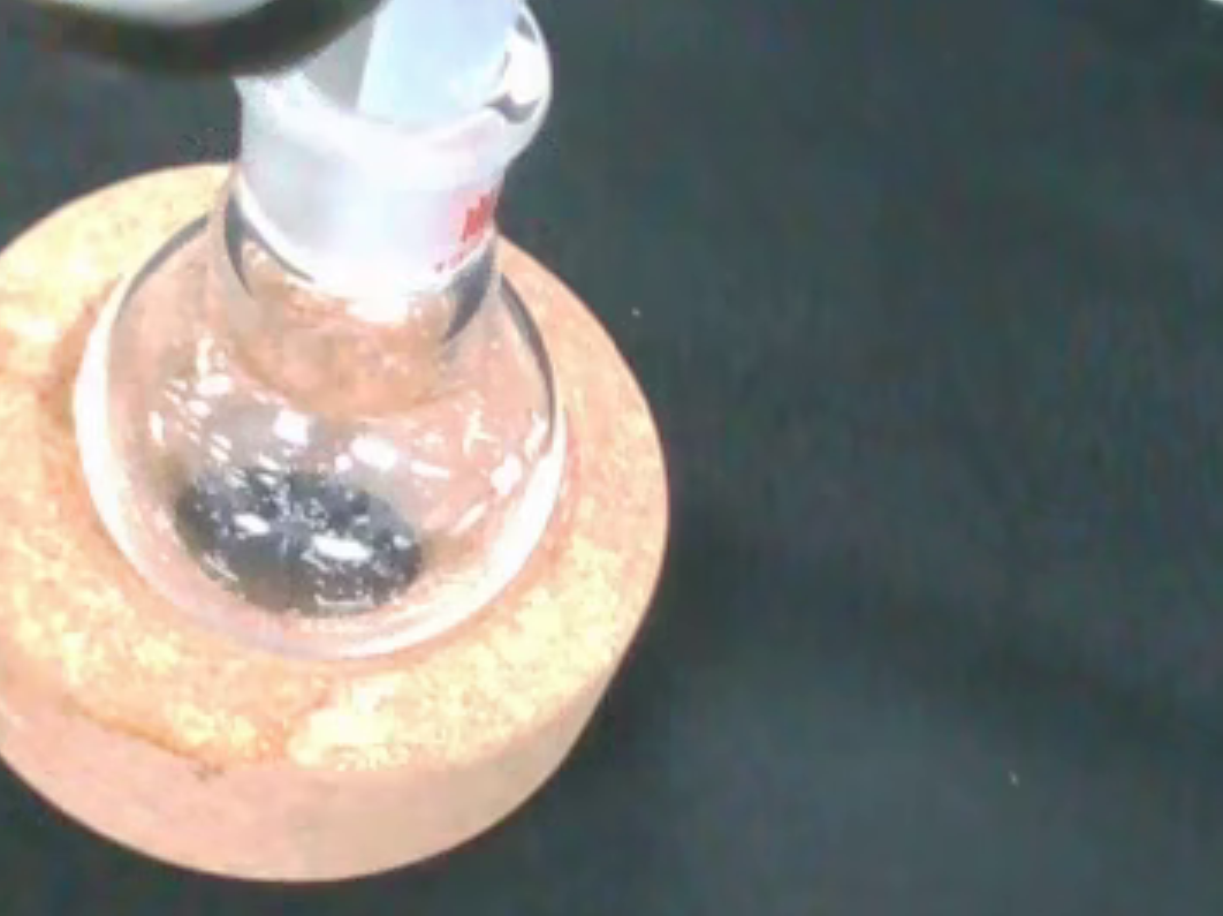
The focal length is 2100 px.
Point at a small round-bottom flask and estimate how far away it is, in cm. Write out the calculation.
Position in the image: (319, 416)
Opposite edges: (87, 355), (536, 333)
Size in the image = √((536 − 87)² + (355 − 333)²) = 450 px
True size ≈ 4.6 cm
Distance from the camera = focal length × true size ÷ size in the image = 2100 × 4.6 ÷ 450 = 21.5 cm
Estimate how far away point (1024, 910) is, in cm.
27.0
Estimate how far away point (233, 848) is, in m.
0.227
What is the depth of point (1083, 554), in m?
0.300
